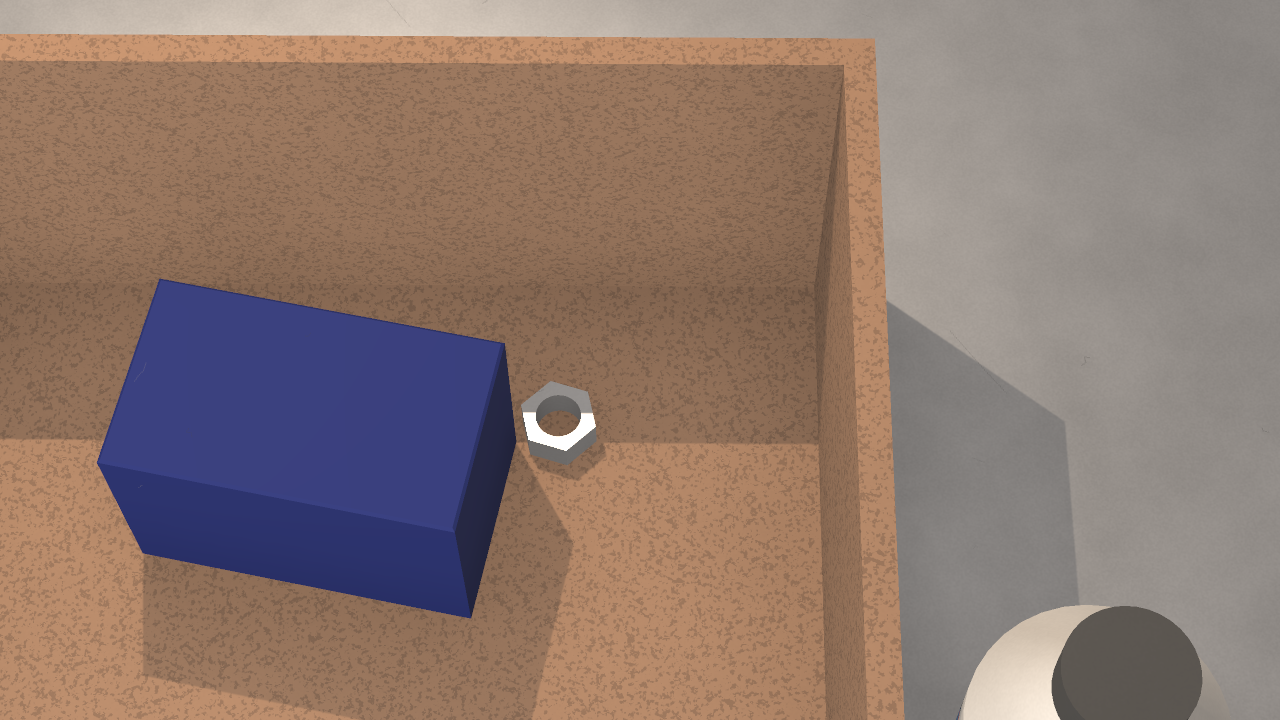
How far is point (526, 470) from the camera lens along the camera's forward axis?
67.1 centimetres

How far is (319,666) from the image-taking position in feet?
2.116

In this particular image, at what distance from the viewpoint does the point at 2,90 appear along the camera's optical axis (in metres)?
0.606

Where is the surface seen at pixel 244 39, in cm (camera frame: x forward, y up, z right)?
(59.6, 8.0, -9.9)

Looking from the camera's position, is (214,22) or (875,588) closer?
(875,588)

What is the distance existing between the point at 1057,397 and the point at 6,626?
0.991 feet

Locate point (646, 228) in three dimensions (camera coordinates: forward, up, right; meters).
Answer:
(0.666, 0.037, 0.002)

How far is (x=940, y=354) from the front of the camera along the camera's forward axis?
2.265ft

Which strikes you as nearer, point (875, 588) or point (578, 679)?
point (875, 588)

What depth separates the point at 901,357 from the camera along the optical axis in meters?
0.690

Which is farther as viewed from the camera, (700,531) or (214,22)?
(214,22)

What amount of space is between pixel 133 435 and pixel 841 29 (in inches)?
10.42

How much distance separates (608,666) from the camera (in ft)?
2.116

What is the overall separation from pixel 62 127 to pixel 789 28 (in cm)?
23.5

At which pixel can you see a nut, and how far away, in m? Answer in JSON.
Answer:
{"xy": [559, 402], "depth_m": 0.674}

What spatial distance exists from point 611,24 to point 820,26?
0.065m

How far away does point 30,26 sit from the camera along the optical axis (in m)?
0.742

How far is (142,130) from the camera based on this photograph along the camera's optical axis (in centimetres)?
62.2
